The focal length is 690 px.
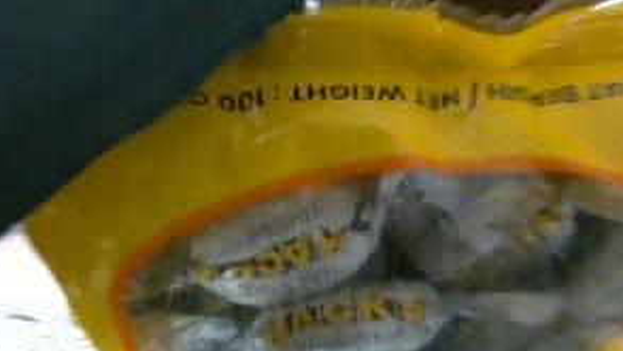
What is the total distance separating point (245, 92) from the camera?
0.085 metres

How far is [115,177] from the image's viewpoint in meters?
0.088

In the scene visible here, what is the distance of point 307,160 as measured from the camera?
8.5 centimetres

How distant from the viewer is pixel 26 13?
0.105m

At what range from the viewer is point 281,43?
0.086 m
